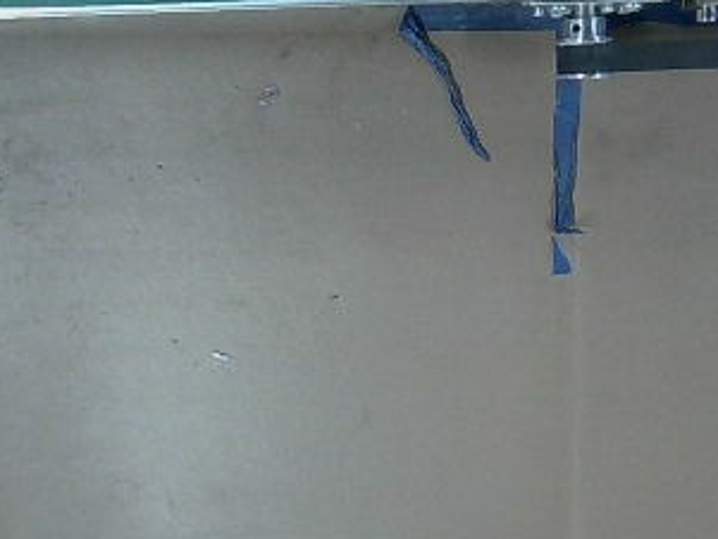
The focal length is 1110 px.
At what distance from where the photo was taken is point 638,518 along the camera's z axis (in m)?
0.46

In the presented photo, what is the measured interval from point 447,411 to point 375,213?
0.287ft

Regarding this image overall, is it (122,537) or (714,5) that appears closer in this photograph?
(714,5)

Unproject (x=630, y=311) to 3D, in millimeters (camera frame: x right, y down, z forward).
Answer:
(111, 17, 445)

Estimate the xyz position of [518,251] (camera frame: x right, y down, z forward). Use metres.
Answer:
(0.065, -0.007, 0.445)

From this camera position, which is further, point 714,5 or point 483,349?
point 483,349

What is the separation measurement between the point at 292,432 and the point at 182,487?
0.05 m

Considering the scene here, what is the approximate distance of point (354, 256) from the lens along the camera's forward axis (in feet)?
1.48

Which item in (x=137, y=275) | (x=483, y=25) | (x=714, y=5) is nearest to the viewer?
(x=714, y=5)

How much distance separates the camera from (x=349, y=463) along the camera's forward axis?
0.47m

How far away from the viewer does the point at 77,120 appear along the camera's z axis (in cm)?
45.2

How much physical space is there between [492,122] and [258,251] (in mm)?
107

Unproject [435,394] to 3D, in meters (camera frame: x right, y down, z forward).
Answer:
(0.032, 0.052, 0.457)

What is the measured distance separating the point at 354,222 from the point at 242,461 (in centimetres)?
11.1

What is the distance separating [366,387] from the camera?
1.508ft

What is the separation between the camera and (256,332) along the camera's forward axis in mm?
460

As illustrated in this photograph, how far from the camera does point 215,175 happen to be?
1.478ft

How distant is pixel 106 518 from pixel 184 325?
9.1cm

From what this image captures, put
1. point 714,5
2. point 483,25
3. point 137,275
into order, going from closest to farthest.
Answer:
point 714,5
point 483,25
point 137,275

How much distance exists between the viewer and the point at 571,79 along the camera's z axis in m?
0.43

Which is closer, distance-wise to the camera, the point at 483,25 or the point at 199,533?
the point at 483,25

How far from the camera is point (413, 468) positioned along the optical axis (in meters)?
0.46

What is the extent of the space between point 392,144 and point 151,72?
0.323 ft
